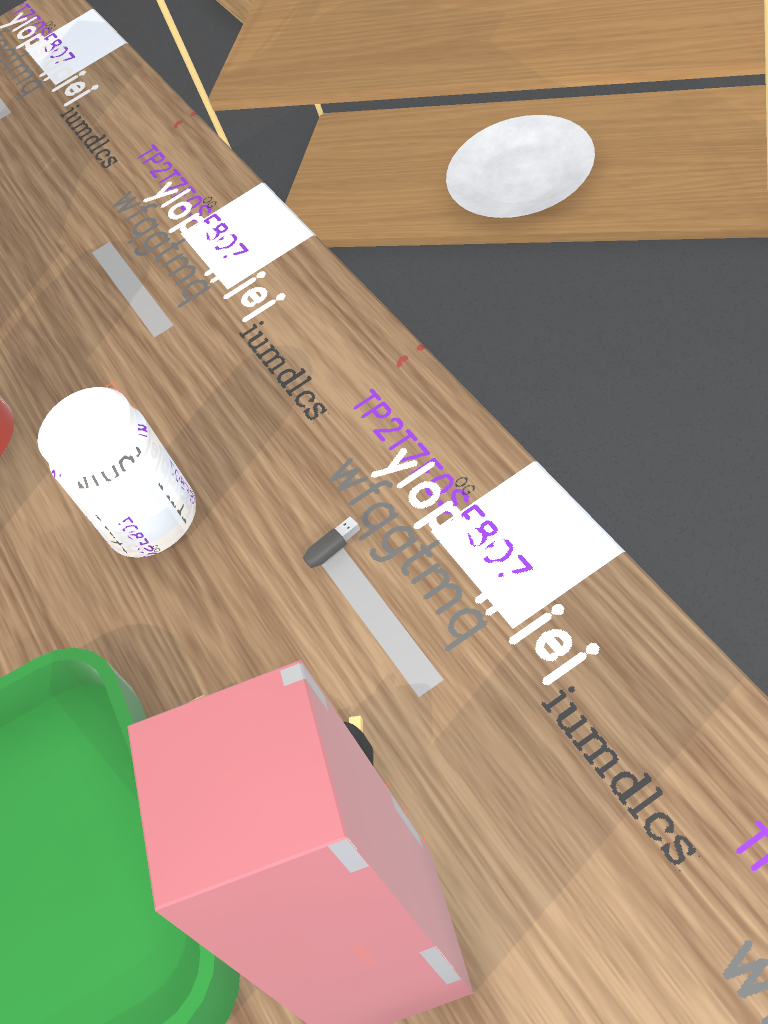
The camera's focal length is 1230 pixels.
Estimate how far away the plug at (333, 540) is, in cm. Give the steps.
Physical span ~ 3.7 cm
Opposite edges: (307, 562), (356, 523)
Span in the image = sqrt((356 - 307)**2 + (562 - 523)**2) = 63 px
Distance from the camera = focal length * physical span / span in the image = 1230 * 3.7 / 63 = 72.2 cm
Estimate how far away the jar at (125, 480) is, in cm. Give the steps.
Physical span ~ 10.7 cm
Opposite edges: (62, 401), (174, 541)
Span in the image = sqrt((174 - 62)**2 + (541 - 401)**2) = 179 px
Distance from the camera = focal length * physical span / span in the image = 1230 * 10.7 / 179 = 73.5 cm
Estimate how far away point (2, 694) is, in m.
0.688
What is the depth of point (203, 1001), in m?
0.555
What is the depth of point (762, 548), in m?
1.417
